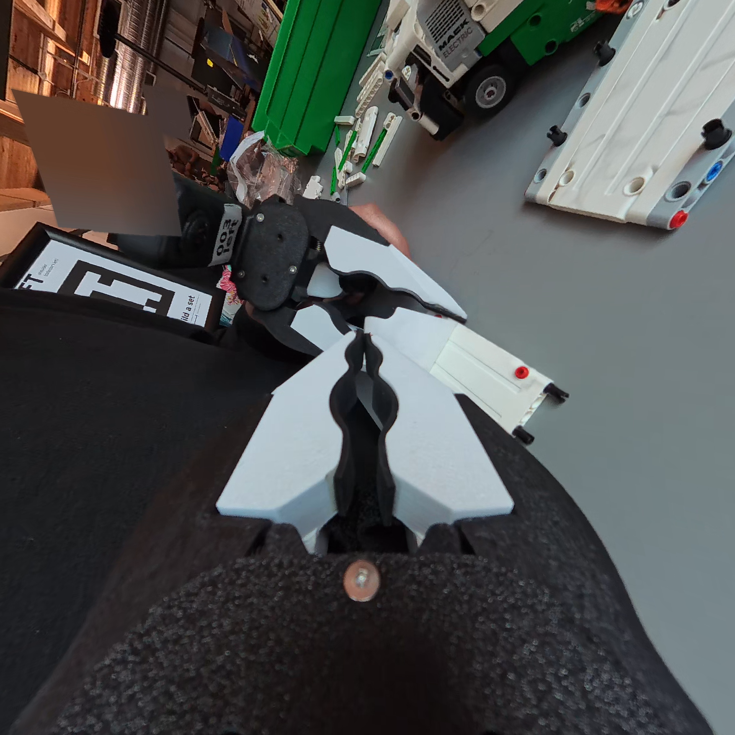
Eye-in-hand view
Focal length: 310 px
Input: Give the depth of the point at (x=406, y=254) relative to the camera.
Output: 9.4in.
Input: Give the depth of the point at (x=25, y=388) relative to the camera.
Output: 7.1in.
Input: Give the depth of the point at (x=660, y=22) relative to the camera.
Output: 4.8in.
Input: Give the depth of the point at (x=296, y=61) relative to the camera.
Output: 17.1in.
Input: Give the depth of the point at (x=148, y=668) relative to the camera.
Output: 1.6in.
